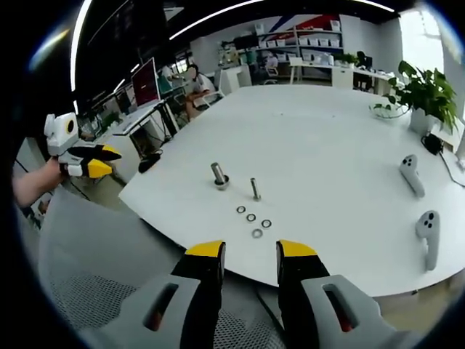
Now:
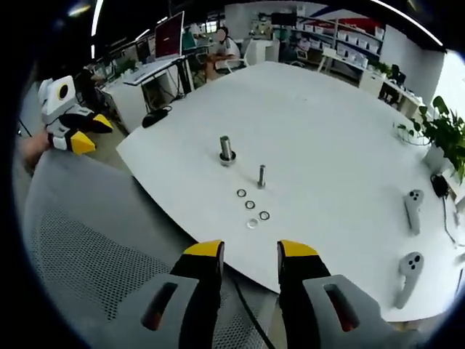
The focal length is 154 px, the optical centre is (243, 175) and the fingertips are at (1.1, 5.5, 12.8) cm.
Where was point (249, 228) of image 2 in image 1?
[254, 238]
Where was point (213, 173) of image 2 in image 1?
[211, 198]
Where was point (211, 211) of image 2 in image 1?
[217, 231]
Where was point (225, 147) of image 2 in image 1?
[217, 172]
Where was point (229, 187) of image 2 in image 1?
[229, 207]
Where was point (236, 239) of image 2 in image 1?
[243, 250]
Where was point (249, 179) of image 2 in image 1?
[246, 195]
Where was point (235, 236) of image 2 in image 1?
[242, 248]
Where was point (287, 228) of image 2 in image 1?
[290, 229]
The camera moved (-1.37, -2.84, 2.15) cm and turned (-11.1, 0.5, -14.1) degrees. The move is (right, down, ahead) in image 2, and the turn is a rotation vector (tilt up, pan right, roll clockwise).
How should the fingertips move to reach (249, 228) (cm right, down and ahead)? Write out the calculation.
Same point in image 1: (254, 238)
Lens distortion: too large to triangulate
Depth by eye ≈ 25.4 cm
Right of the camera ≈ 1.0 cm
Down from the camera ≈ 9.1 cm
Offset = (right, down, depth) - fingertips = (1.0, 9.1, 25.4) - (1.1, 5.5, 12.8) = (-0.1, 3.6, 12.6) cm
Would the fingertips close on that exact spot? no
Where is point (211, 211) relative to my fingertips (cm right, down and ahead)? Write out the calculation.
Same point in image 1: (217, 231)
Lens distortion: too large to triangulate
Depth by eye ≈ 27.7 cm
Right of the camera ≈ -5.9 cm
Down from the camera ≈ 6.6 cm
Offset = (right, down, depth) - fingertips = (-5.9, 6.6, 27.7) - (1.1, 5.5, 12.8) = (-7.0, 1.1, 14.9) cm
Would the fingertips close on that exact spot? no
